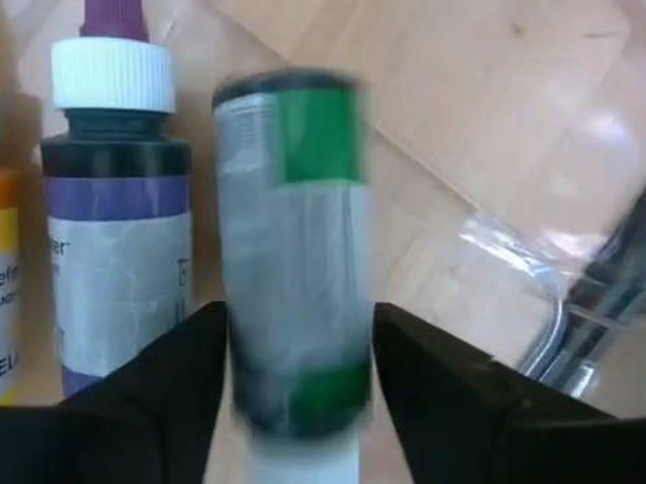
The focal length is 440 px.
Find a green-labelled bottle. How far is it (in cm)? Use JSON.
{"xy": [287, 242], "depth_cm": 8.6}
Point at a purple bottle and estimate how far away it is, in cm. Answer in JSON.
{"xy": [115, 230], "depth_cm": 9.3}
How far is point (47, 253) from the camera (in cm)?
12.6
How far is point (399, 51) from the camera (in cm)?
14.0
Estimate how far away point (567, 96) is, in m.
0.16
